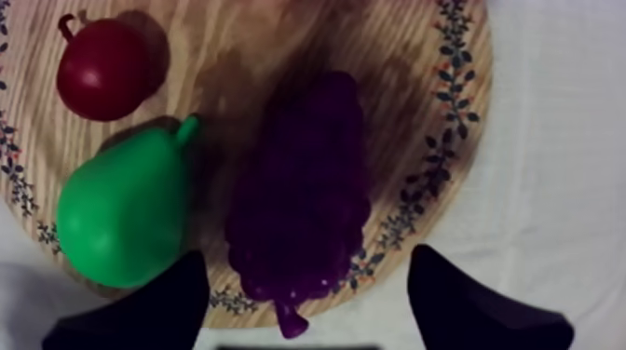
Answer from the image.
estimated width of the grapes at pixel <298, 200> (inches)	2.3
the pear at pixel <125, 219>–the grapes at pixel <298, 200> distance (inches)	2.9
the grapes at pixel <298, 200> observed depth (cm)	14.8
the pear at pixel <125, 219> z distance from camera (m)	0.132
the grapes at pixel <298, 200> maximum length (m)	0.102
